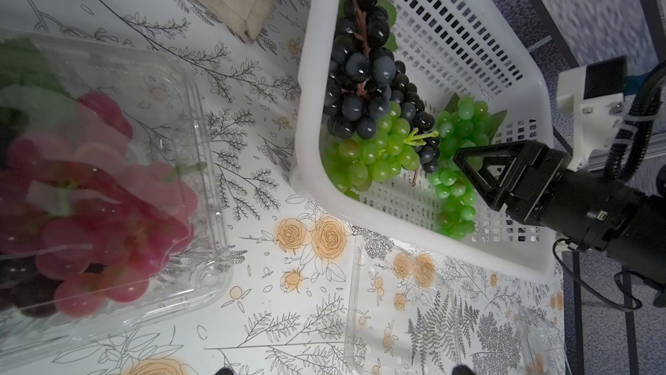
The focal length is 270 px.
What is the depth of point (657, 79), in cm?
19.3
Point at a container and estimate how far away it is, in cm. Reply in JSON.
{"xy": [69, 196], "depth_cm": 11.3}
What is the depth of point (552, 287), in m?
0.574
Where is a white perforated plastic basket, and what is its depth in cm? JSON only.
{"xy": [462, 52], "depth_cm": 32.6}
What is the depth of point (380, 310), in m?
0.297
